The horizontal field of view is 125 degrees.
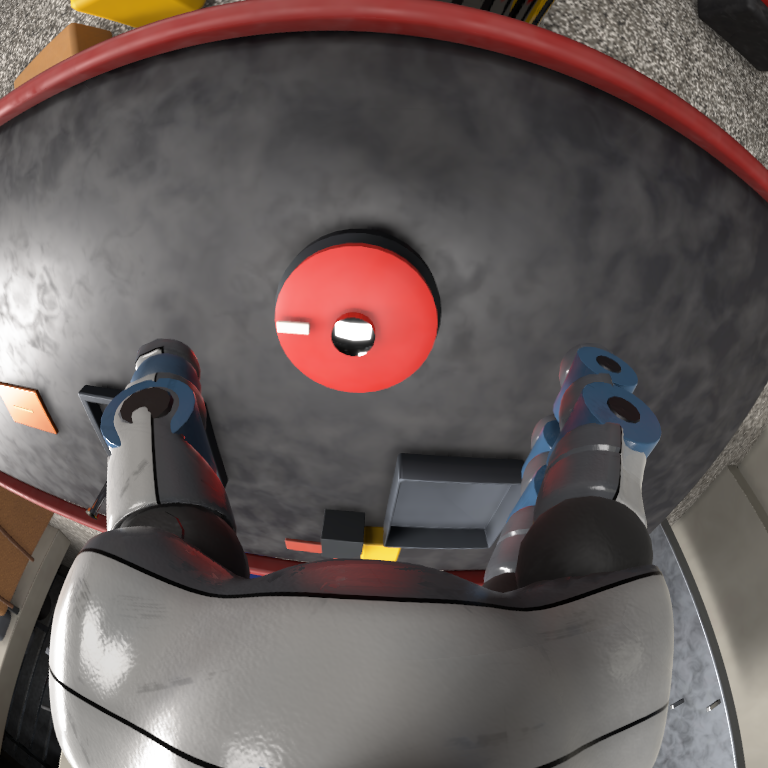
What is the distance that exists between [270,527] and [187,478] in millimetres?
445

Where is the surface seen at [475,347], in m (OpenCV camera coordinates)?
(0.074, -0.030, 0.277)

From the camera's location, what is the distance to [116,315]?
0.257 meters

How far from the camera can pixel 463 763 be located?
1.7 cm

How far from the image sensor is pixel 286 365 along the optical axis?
0.950 feet

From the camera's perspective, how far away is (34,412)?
1.072 feet

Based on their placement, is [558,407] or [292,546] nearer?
[558,407]

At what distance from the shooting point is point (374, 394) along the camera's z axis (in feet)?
1.006

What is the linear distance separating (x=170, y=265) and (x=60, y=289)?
0.500ft

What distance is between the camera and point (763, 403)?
1.383 m

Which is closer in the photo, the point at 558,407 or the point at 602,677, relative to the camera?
the point at 602,677

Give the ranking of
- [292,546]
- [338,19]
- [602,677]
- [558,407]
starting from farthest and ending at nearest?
[292,546] > [338,19] > [558,407] > [602,677]

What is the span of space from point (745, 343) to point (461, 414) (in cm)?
37.3

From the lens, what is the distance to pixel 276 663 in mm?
24

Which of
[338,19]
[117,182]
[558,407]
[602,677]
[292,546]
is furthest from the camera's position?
[292,546]

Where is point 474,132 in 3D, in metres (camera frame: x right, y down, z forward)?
(0.058, -0.162, 0.182)

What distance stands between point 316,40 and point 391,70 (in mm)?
54

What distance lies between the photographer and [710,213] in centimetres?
18.7

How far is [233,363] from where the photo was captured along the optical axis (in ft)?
0.947

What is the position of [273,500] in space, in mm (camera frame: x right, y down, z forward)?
(-137, 145, 406)

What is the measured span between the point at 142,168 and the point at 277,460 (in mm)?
308

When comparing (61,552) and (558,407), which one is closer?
(558,407)

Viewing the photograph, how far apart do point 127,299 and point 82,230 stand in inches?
3.19
